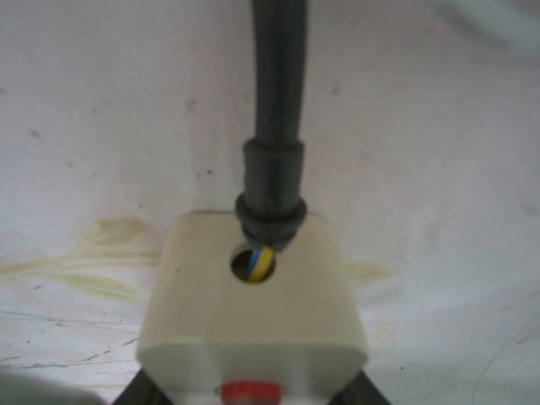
Operator: What's the depth to the spot at [128, 207] in inches? Format: JSON
Robot: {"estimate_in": 2.2}
Operator: Out of the red button at [244, 393] and the spot at [410, 292], which one is the farther away? Format: JSON
Robot: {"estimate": "spot at [410, 292]"}
Operator: Please report the distance between the lens and the spot at [114, 197]. (in inches) Format: JSON
Robot: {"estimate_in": 2.1}
